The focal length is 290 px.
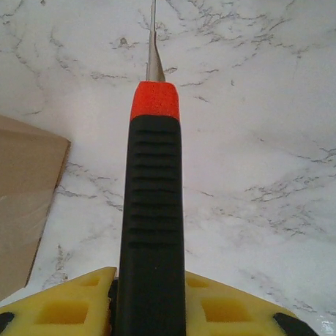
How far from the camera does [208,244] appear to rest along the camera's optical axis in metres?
0.215

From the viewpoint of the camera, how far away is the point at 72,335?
0.055m

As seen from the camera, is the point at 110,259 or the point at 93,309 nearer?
the point at 93,309

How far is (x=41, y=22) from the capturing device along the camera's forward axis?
0.787 feet

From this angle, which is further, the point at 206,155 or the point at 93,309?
the point at 206,155

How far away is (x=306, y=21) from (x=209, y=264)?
185 millimetres

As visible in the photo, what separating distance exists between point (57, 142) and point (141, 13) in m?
0.121

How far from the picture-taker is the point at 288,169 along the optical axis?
0.208m

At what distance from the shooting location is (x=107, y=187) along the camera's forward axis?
228 millimetres

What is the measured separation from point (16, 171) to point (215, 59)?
0.159 metres

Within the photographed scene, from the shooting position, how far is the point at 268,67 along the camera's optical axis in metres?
0.211

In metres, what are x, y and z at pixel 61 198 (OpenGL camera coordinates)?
(-0.089, -0.026, -0.234)

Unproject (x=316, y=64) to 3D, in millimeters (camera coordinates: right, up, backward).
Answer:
(101, 71, -207)

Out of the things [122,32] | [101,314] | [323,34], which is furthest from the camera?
[122,32]

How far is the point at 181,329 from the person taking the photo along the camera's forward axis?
0.058m

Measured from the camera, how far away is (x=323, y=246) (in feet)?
0.669

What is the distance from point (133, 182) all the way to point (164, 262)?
0.064ft
